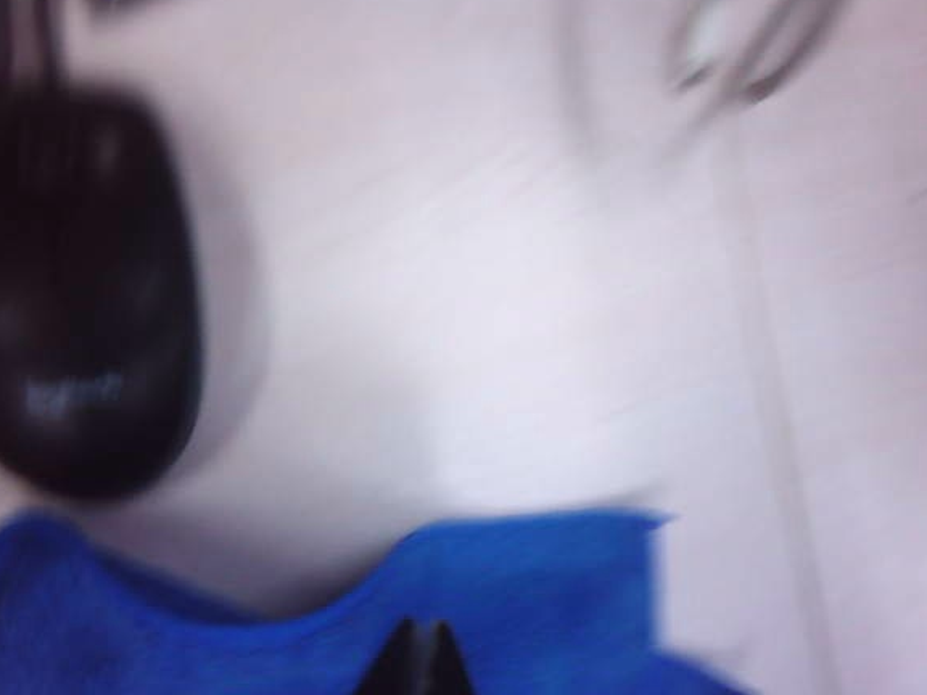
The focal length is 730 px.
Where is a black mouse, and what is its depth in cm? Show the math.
Pixel: (79, 306)
Edges: (83, 89), (83, 497)
Apparent size = 497 - 89 = 408 px
Real size: about 10.3 cm
Distance from the camera = focal length * real size / apparent size = 730 * 10.3 / 408 = 18.4 cm
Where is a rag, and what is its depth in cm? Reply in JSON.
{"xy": [530, 610], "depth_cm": 23.7}
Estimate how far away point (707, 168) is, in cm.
27.6
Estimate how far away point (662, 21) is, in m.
0.270
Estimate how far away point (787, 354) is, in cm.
28.8
